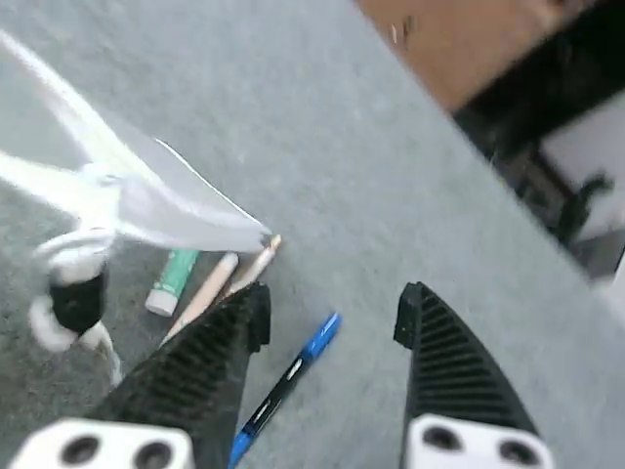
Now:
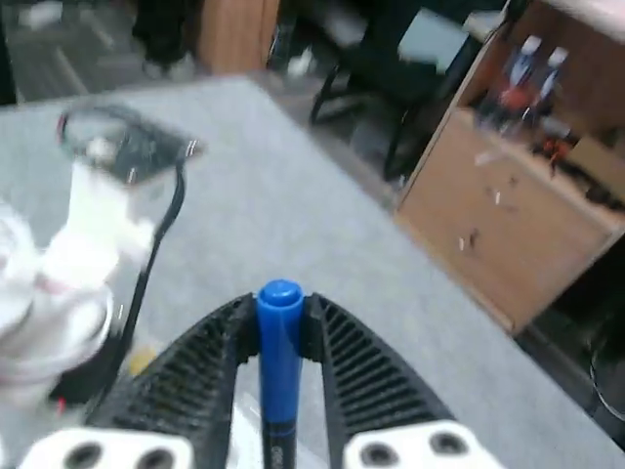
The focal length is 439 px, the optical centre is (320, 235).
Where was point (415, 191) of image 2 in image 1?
out of view
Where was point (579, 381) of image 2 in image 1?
hidden
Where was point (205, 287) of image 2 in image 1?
[91, 42]
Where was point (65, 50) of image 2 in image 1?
out of view
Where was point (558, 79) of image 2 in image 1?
out of view
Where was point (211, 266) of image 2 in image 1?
[96, 16]
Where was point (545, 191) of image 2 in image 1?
out of view
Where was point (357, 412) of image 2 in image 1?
on the gripper
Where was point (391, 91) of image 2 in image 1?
out of view
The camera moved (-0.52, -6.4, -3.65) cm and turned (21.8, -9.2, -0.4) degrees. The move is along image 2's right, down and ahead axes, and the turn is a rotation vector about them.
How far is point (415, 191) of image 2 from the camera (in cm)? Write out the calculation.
Same point in image 1: out of view, so can't triangulate
Depth by eye ≈ 147.3 cm
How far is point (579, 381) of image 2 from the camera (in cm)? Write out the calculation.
Same point in image 1: hidden, so can't triangulate
Depth by eye ≈ 149.0 cm
